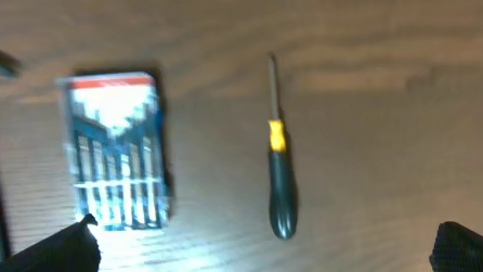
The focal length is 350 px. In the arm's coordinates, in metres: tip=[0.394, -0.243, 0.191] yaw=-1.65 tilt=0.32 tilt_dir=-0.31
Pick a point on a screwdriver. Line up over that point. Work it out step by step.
Screwdriver: at (283, 184)
Going straight down, the gripper lands at: (245, 135)
Offset right in the image ≈ 0.031 m
Offset up in the image ≈ -0.039 m
Image right, in the arm's axes = (cos(yaw), sin(yaw)) = (cos(-1.65), sin(-1.65)) = (-0.079, -0.997)
Image up, in the arm's axes = (-sin(yaw), cos(yaw)) = (0.997, -0.079)
Move = offset right × image right + offset up × image up = 0.031 × (-0.079, -0.997) + (-0.039) × (0.997, -0.079) = (-0.041, -0.028) m
Goal = tip + move = (0.394, -0.243) + (-0.041, -0.028) = (0.353, -0.271) m
Distance to move = √((-0.041)² + (-0.028)²) = 0.050 m
Lined up before moving (within 0.02 m)? 0.050 ≥ 0.02, so no
